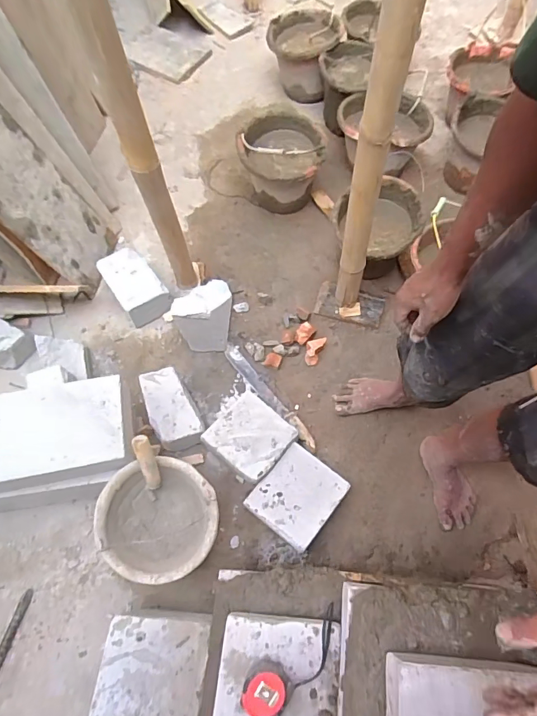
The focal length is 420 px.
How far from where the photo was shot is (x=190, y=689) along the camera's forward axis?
30.30 inches

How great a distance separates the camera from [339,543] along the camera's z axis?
1.030m

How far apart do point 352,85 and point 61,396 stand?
5.119 ft

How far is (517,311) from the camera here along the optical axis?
0.540 meters

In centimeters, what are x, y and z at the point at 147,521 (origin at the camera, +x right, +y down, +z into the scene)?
(-28.8, 40.0, 101.7)

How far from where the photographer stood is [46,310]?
4.608ft

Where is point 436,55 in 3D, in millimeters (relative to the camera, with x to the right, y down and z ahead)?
(806, -1419, 2087)

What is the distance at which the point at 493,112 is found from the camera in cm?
153.4

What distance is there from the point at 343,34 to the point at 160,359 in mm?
1416

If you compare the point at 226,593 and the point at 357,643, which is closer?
the point at 357,643

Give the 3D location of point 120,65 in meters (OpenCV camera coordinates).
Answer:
(-0.251, -0.503, 0.819)

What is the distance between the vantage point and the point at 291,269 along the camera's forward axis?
147.5 cm

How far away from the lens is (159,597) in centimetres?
99.0

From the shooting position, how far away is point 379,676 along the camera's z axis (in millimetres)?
517

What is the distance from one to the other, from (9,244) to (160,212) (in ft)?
1.720

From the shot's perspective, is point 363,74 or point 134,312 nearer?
point 134,312

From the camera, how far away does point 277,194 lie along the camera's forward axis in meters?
1.461

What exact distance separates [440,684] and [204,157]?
177.9 centimetres

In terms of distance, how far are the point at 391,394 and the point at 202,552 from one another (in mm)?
627

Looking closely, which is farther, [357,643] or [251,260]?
[251,260]

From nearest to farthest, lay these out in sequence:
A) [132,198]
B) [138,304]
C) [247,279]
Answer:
[138,304], [247,279], [132,198]

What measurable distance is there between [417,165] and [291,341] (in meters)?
0.884

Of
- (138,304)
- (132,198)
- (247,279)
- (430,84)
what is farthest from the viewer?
(430,84)
